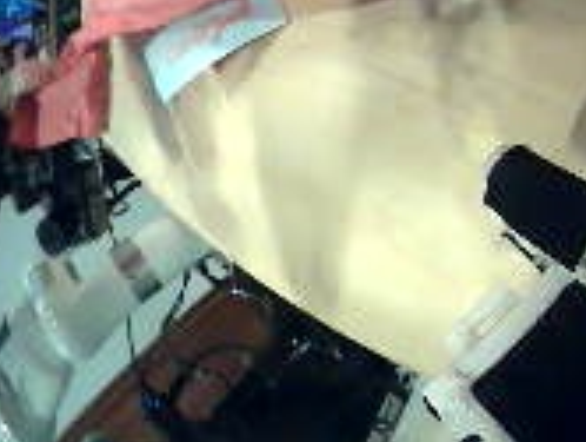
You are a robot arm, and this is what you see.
closer: pixel <146, 238> or pixel <453, 298>: Pixel <453, 298>
pixel <474, 185> camera range: 10.0 centimeters
depth to pixel <471, 76>: 7.7 centimeters
pixel <146, 249> range from camera: 40.2 centimeters
pixel <555, 125> camera depth: 6.2 centimeters
measured depth of pixel <365, 15>: 9.3 centimeters
